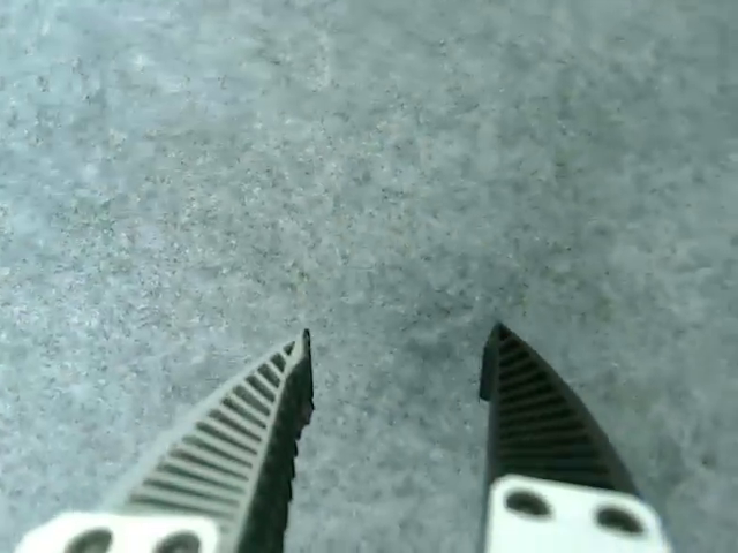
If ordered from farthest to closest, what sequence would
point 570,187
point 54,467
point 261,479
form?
point 570,187, point 54,467, point 261,479

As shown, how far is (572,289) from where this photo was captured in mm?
205

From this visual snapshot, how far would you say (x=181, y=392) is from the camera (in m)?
0.189

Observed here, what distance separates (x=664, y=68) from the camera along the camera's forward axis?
0.214 metres

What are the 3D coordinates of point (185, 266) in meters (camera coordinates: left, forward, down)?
(0.068, 0.192, -0.005)

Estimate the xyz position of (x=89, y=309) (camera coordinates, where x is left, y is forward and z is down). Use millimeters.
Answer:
(101, 188, 11)

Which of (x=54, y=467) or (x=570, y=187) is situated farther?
(x=570, y=187)

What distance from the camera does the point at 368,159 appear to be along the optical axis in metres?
0.200

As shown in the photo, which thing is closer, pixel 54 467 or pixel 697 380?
pixel 54 467

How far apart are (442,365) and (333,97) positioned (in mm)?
111

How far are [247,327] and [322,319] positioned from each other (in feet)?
0.091

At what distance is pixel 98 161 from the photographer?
19.1 centimetres

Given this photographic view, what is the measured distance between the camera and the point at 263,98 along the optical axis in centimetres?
19.8

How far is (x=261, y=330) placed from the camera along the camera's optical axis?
7.61 inches

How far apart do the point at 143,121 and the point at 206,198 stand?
0.120 feet

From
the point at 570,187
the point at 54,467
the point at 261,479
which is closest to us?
the point at 261,479

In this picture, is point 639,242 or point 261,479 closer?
point 261,479

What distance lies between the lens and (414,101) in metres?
0.203

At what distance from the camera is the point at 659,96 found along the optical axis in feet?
0.699

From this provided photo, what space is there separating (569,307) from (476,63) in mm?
102

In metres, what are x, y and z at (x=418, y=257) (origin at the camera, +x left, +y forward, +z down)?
(-0.019, 0.200, -0.008)

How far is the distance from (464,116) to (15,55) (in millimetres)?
169

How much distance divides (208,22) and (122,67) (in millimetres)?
36
